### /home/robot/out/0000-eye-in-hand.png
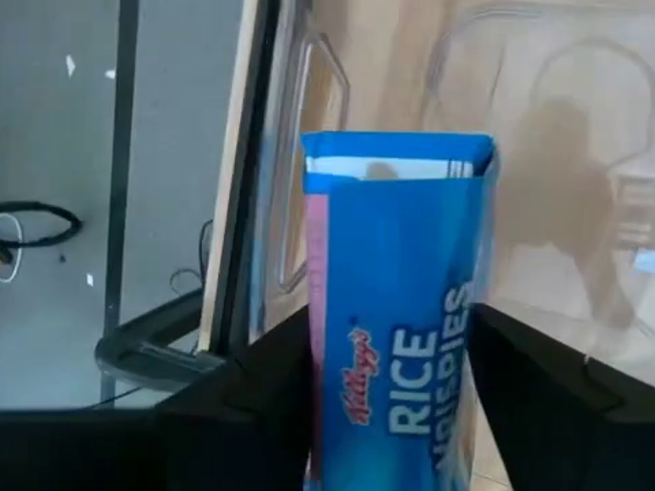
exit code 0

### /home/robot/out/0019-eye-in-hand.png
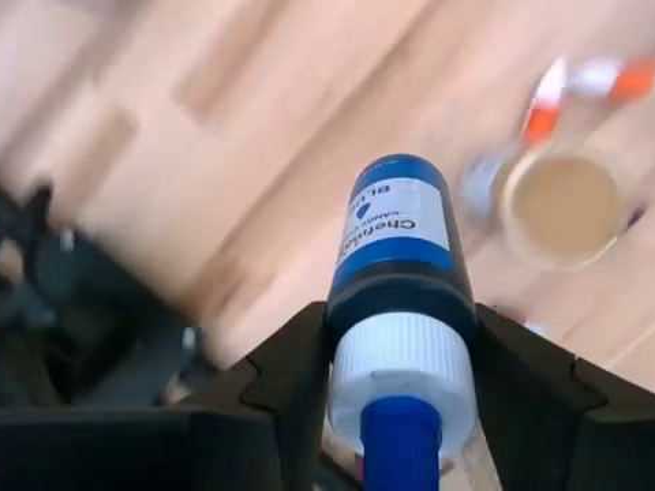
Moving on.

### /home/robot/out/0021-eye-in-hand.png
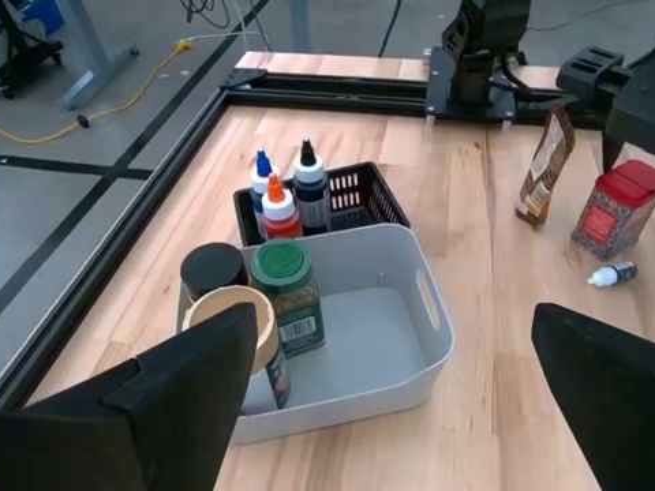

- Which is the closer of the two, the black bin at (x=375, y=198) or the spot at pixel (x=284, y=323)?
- The spot at pixel (x=284, y=323).
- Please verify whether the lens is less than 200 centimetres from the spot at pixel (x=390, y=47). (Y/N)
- N.
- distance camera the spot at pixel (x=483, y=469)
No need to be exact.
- 31 centimetres.
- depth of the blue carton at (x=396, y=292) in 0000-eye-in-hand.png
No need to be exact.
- 7 centimetres.
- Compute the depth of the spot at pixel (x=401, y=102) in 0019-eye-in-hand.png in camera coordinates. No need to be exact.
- 30 centimetres.
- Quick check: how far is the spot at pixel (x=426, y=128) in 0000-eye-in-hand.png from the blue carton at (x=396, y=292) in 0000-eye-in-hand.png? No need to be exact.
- 15 centimetres.
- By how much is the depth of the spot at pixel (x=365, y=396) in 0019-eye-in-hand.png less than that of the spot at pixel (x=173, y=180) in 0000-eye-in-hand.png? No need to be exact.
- 127 centimetres.
